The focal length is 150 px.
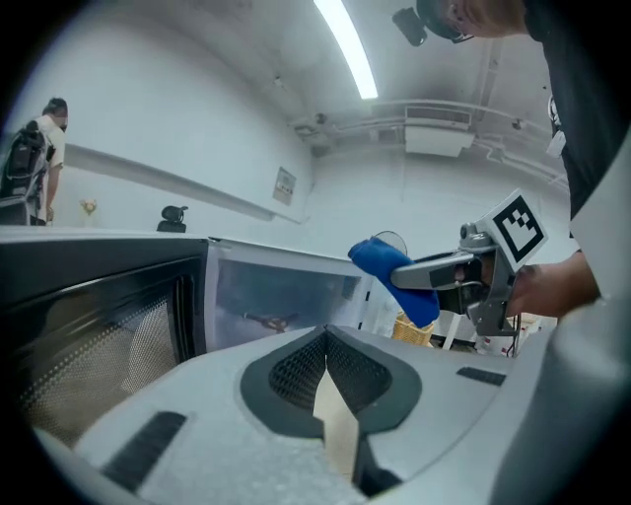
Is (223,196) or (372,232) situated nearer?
(223,196)

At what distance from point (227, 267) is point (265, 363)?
444 millimetres

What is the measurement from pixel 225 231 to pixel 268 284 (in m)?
1.744

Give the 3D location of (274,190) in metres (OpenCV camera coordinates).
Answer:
(-0.753, -1.028, 2.250)

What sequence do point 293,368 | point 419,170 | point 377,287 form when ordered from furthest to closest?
1. point 419,170
2. point 377,287
3. point 293,368

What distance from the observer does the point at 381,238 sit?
72.98 inches

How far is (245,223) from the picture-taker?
6.586 ft

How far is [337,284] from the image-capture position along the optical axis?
401 millimetres

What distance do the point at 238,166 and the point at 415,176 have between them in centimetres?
267.1

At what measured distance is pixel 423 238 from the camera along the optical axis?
1.980m

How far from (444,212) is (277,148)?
2.784 meters

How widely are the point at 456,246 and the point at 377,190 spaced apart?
1543 mm

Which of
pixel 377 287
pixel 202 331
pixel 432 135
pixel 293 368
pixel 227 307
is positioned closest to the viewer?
pixel 293 368

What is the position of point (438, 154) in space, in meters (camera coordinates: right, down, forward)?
(1.893, -1.616, 1.765)

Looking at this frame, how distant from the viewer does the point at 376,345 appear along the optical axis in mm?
75

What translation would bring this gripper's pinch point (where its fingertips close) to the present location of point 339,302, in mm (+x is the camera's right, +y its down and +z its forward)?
(41, 75, 272)

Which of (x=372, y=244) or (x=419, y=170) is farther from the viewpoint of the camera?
(x=419, y=170)

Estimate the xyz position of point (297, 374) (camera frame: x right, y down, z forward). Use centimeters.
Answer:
(-1.4, 6.9, 7.1)

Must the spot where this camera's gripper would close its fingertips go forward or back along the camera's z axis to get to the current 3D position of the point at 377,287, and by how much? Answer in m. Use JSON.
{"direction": "forward", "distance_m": 0.219}

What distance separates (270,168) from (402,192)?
2139 millimetres

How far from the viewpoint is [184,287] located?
140 millimetres

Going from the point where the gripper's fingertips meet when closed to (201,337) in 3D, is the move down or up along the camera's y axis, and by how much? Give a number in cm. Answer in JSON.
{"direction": "down", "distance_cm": 7.5}

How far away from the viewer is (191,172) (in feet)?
3.840

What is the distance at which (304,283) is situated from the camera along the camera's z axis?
493mm

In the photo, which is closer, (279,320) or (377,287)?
(377,287)

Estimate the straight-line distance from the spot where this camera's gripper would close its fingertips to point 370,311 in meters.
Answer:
0.262

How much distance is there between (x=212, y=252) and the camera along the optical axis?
0.619 ft
